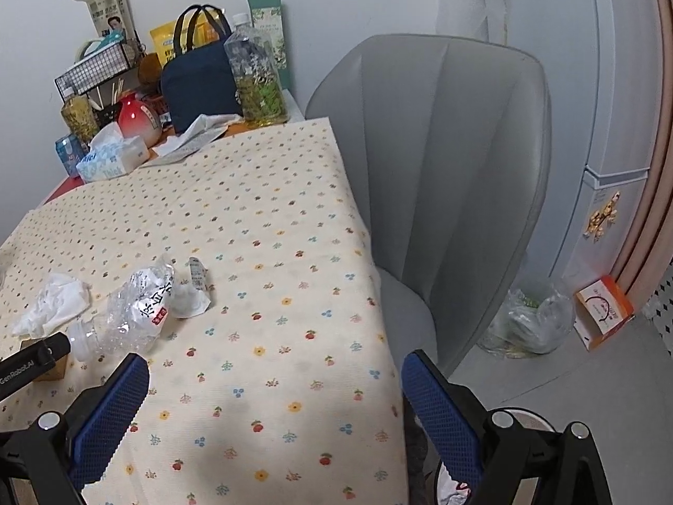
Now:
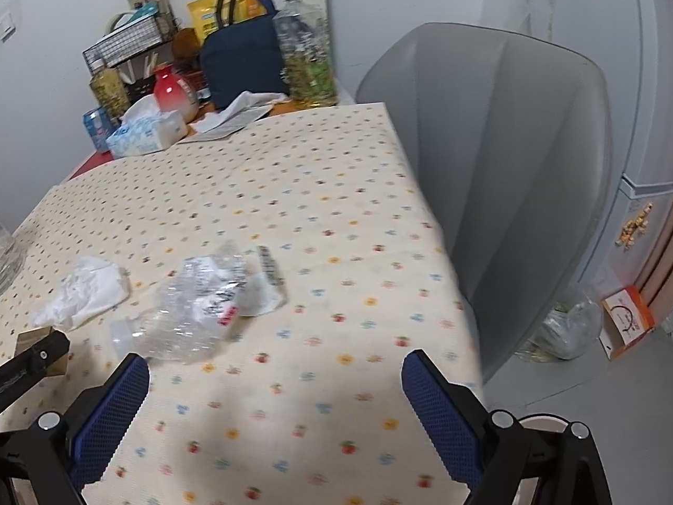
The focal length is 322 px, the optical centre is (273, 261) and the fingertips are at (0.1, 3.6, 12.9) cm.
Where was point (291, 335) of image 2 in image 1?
[215, 333]
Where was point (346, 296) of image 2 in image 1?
[265, 297]
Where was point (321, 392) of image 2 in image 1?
[237, 379]
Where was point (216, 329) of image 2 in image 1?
[151, 328]
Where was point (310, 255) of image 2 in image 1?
[239, 264]
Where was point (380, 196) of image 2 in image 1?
[309, 207]
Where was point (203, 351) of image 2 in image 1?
[142, 348]
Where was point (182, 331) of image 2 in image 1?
[123, 330]
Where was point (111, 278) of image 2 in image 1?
[74, 291]
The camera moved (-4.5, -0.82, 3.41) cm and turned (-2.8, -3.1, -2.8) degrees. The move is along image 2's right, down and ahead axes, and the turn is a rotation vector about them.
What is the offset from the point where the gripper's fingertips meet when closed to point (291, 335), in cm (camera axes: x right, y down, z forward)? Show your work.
Same point in image 1: (215, 333)
Lens distortion: small
Corrected for the turn = (215, 333) rotated by (2.8, 3.1, 2.8) degrees = (230, 314)
Disparity in x = 230 − 291 = -61 px
Pixels from centre = 230 − 273 = -43 px
Depth = (focal length × move right − pixels from centre × move ahead) ÷ disparity = (322 × (-4.5) − (-43) × 3.41) ÷ (-61) = (-1449 − (-146.63)) ÷ (-61) = -1302.37 ÷ (-61) = 21.4 cm
Right of the camera = (x − centre x) × depth ÷ focal length = (291 − 273) × 21.4 ÷ 322 = 1.2 cm
Down from the camera = (y − centre y) × depth ÷ focal length = (335 − 261) × 21.4 ÷ 322 = 4.9 cm
Offset = (right, down, depth) − fingertips = (1.2, 4.9, 21.4) − (0.1, 3.6, 12.9) = (1.1, 1.3, 8.5) cm
If I closed now, would that point be between the fingertips? no
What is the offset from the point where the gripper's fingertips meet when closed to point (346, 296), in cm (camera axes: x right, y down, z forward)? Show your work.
Same point in image 1: (265, 297)
Lens distortion: small
Corrected for the turn = (265, 297) rotated by (2.8, 3.1, 2.8) degrees = (281, 281)
Disparity in x = 281 − 346 = -65 px
Pixels from centre = 281 − 273 = 8 px
Depth = (focal length × move right − pixels from centre × move ahead) ÷ disparity = (322 × (-4.5) − 8 × 3.41) ÷ (-65) = (-1449 − 27.28) ÷ (-65) = -1476.28 ÷ (-65) = 22.7 cm
Right of the camera = (x − centre x) × depth ÷ focal length = (346 − 273) × 22.7 ÷ 322 = 5.1 cm
Down from the camera = (y − centre y) × depth ÷ focal length = (296 − 261) × 22.7 ÷ 322 = 2.5 cm
Offset = (right, down, depth) − fingertips = (5.1, 2.5, 22.7) − (0.1, 3.6, 12.9) = (5.0, -1.1, 9.8) cm
If I closed now, would that point be between the fingertips? no
